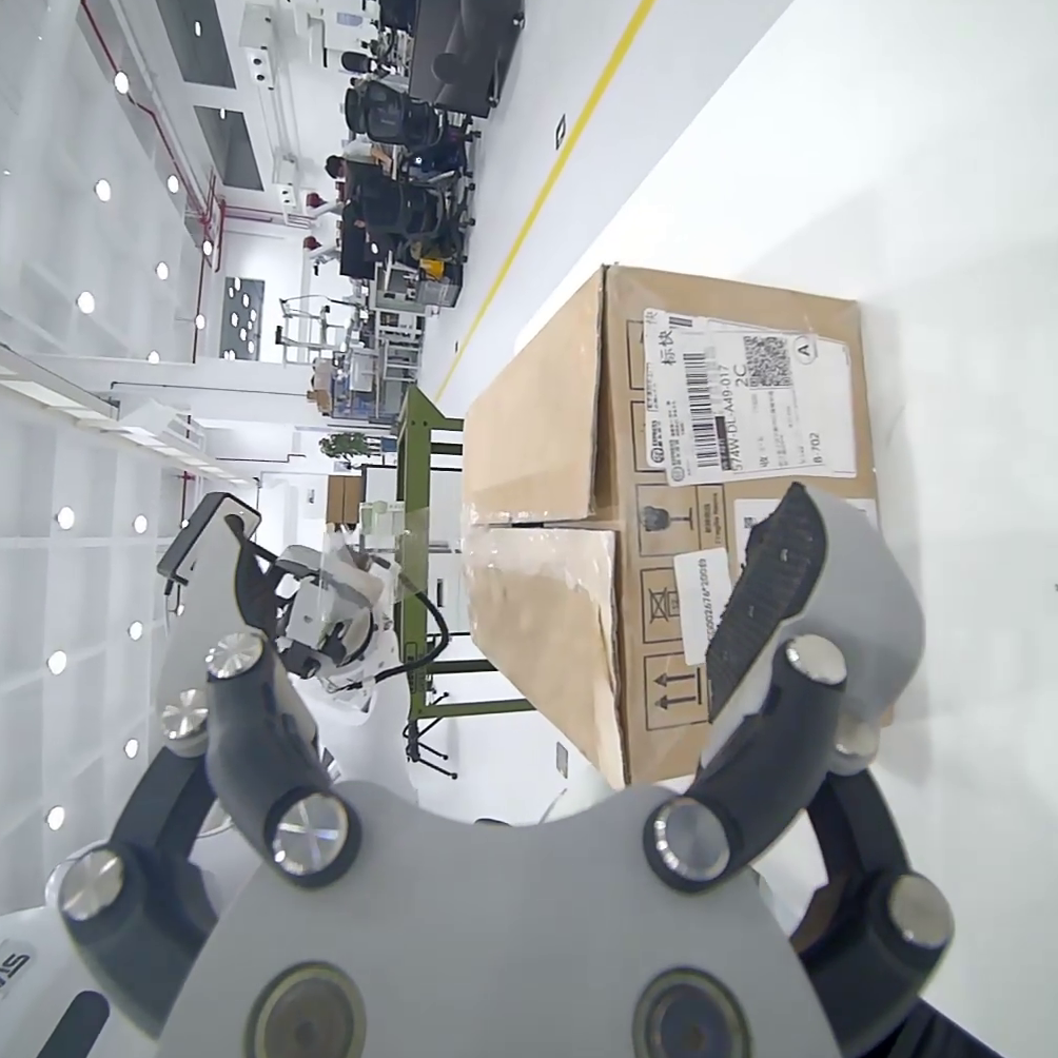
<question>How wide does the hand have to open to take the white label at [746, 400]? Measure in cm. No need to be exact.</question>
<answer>Around 8 cm, I'd say.</answer>
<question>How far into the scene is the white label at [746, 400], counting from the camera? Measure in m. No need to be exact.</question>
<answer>It's about 0.24 m away.</answer>
